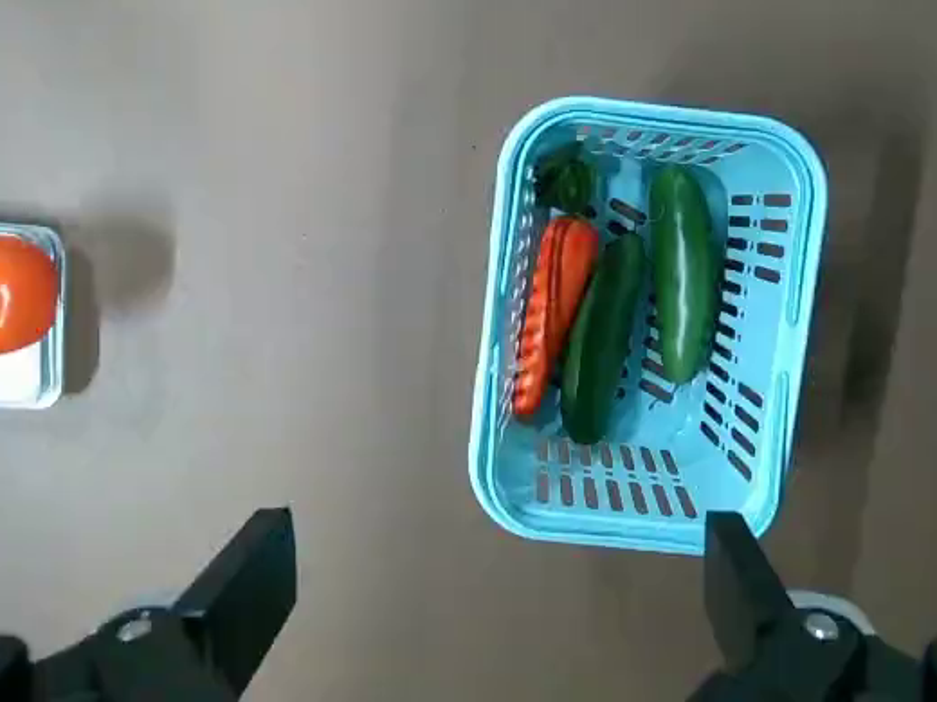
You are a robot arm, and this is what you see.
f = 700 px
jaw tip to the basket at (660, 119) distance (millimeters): 311
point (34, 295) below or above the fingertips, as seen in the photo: above
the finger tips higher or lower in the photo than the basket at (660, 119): lower
